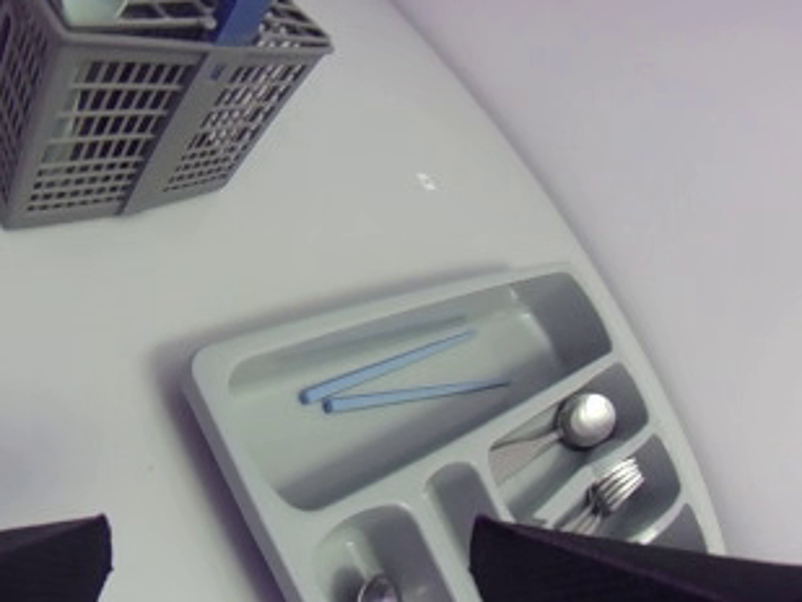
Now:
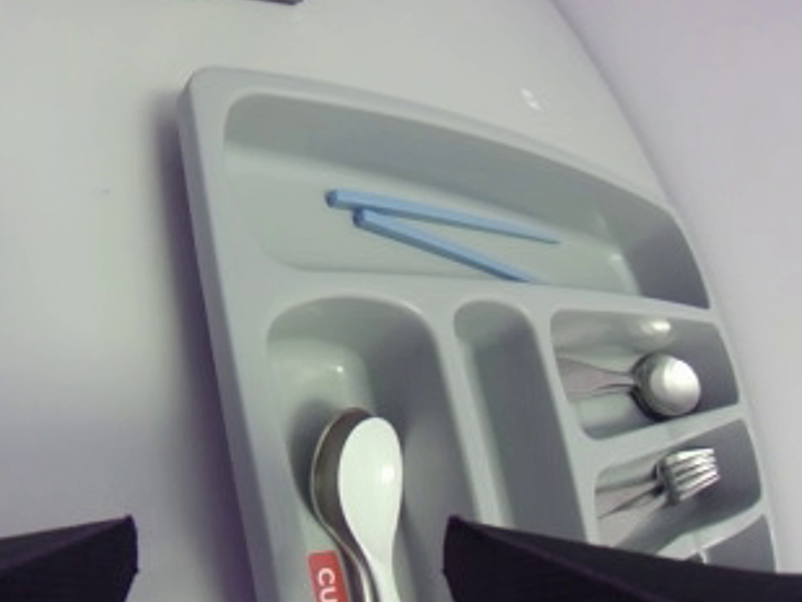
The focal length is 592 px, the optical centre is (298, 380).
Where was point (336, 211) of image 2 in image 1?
[308, 407]
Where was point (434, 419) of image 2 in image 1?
[429, 579]
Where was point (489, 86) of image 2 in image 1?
[392, 191]
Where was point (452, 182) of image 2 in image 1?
[389, 336]
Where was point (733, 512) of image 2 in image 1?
[661, 509]
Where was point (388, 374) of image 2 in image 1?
[385, 542]
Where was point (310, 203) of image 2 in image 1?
[288, 409]
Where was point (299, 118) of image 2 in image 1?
[274, 355]
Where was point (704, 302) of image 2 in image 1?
[608, 345]
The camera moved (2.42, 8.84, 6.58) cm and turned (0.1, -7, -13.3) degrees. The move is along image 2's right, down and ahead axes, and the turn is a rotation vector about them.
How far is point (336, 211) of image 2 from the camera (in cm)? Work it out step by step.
Same point in image 1: (308, 407)
Lens distortion: small
With the camera's turn undone = (308, 407) rotated by (-0.1, 7, 13.3) degrees = (374, 418)
Shift in y = 418 - 211 = 207 px
Pixels from centre = 418 - 380 = 38 px
Depth = (focal length * move down - pixels from centre * move ahead) / shift = (592 * 8.84 - 38 * 6.58) / 207 = (5233.28 - 250.04) / 207 = 4983.24 / 207 = 24.1 cm
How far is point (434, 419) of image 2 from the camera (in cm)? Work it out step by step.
Same point in image 1: (429, 579)
Lens distortion: too large to triangulate
Depth ~ 18.2 cm
